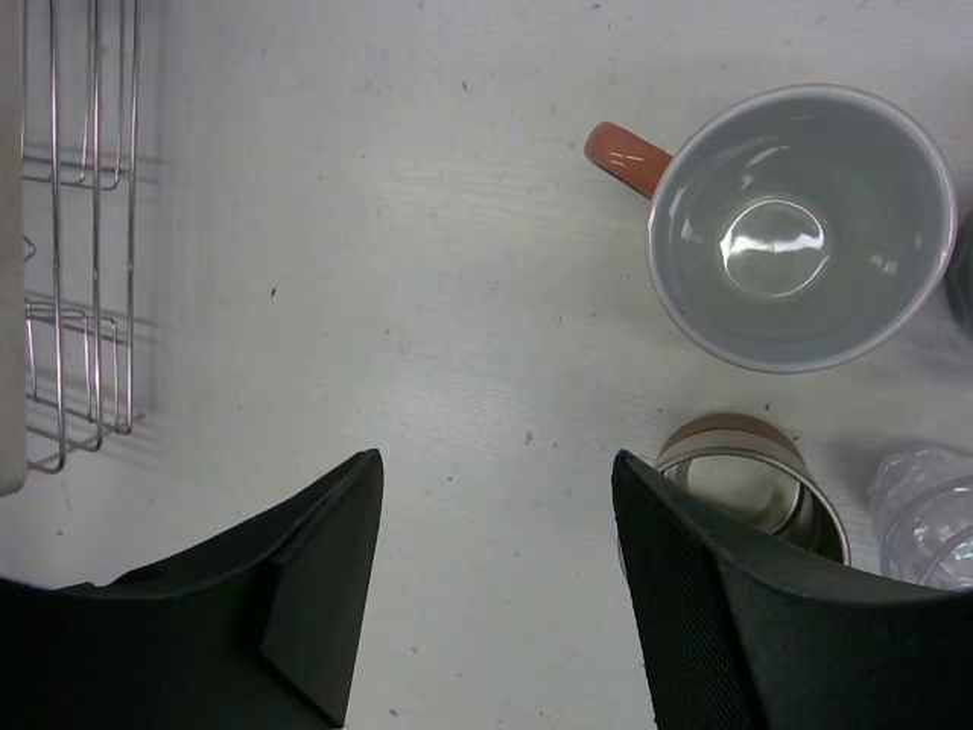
forward reach from the gripper tips to the salmon mug - 13.6 cm
the salmon mug L/R of the jaws - Right
